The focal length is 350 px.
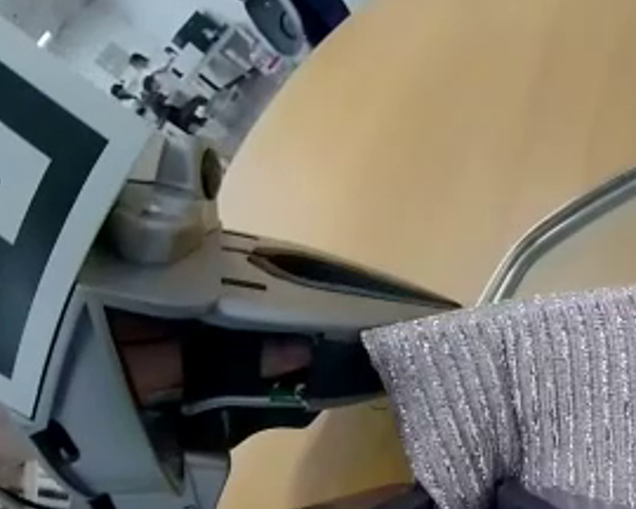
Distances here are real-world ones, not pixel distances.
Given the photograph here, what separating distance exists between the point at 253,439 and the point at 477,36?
1.261 feet

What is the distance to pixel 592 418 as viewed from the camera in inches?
3.01

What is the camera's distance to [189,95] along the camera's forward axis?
4.658 m

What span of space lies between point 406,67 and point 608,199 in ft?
0.912

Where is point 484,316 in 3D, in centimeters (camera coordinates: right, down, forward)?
(4.9, 1.8, 9.7)

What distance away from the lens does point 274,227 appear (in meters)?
0.372

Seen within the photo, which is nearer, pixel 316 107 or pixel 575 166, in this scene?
pixel 575 166

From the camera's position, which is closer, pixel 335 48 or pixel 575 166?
pixel 575 166

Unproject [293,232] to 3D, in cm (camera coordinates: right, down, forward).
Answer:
(-2.2, -2.0, 33.8)

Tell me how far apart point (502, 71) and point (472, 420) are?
0.254 meters

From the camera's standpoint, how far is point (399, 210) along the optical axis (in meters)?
0.239

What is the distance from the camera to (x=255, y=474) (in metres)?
0.237

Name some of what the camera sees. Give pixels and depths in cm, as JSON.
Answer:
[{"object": "scrub cloth", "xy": [568, 387], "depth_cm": 8.2}]

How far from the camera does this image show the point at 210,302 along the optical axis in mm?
94

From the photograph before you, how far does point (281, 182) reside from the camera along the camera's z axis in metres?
0.416

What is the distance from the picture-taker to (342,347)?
0.333 feet

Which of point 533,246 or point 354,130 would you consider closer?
point 533,246

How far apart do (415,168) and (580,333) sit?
0.185 meters
